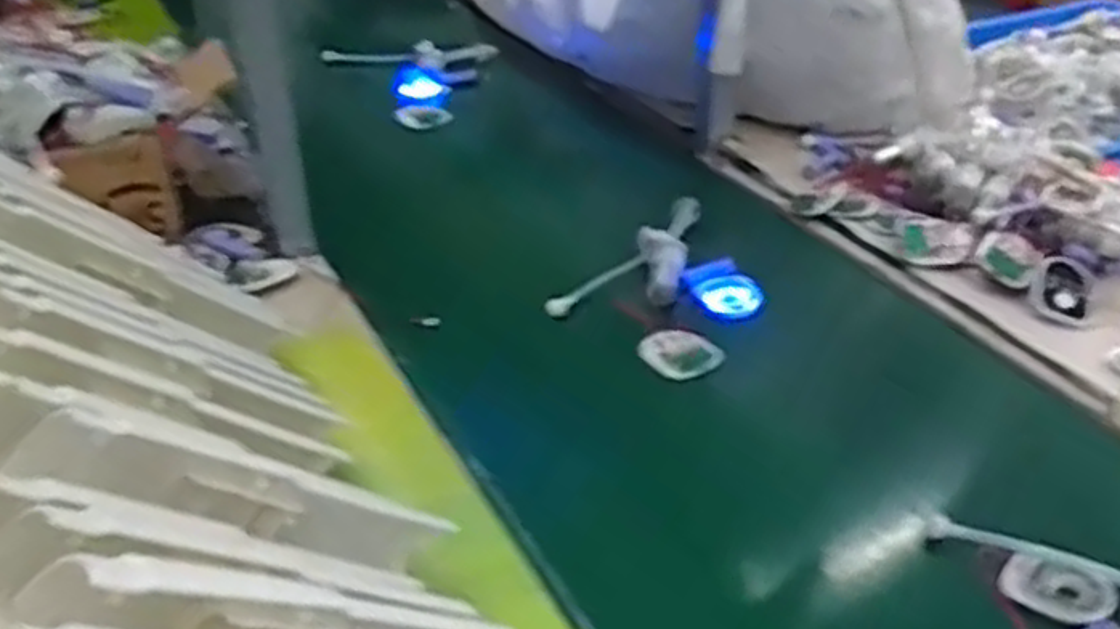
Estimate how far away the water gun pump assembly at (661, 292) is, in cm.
89.5
